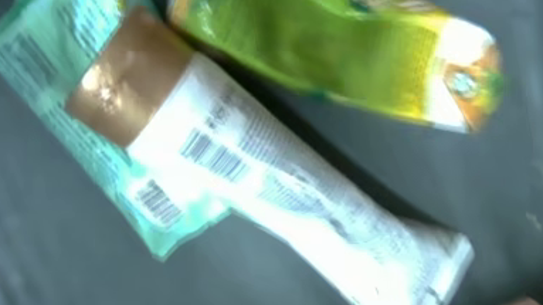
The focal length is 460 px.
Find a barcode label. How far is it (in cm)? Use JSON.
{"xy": [209, 153], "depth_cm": 17.0}
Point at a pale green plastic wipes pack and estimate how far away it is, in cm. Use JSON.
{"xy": [41, 46], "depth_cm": 20.1}
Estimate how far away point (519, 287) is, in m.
0.26
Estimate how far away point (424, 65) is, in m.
0.19
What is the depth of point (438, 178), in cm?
25.2
